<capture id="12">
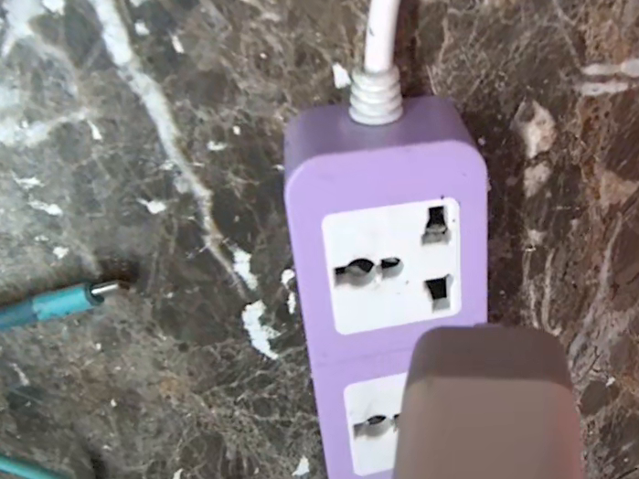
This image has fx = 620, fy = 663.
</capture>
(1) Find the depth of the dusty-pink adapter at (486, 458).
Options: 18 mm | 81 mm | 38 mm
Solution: 81 mm
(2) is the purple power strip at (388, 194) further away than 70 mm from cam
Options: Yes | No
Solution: Yes
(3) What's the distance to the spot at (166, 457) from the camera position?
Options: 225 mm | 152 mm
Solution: 225 mm
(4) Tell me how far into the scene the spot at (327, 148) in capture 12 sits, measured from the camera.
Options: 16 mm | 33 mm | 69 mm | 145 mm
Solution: 145 mm
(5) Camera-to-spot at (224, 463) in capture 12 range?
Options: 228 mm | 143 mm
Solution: 228 mm
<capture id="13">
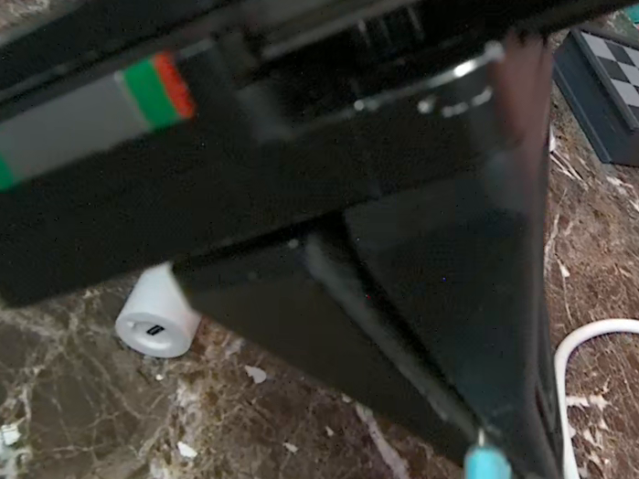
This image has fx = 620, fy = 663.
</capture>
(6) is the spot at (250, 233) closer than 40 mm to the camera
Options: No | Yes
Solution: No
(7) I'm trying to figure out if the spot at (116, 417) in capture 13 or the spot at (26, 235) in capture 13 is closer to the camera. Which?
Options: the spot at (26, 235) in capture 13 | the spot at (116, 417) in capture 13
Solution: the spot at (26, 235) in capture 13
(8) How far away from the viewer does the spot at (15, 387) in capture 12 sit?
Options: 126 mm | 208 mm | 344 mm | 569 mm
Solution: 208 mm
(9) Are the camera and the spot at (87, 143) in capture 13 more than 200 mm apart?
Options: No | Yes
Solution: No
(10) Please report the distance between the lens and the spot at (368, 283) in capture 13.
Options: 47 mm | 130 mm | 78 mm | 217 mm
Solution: 78 mm
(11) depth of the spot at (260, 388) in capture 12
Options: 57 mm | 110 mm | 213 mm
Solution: 213 mm
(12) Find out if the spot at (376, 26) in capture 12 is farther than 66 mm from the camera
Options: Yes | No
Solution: Yes
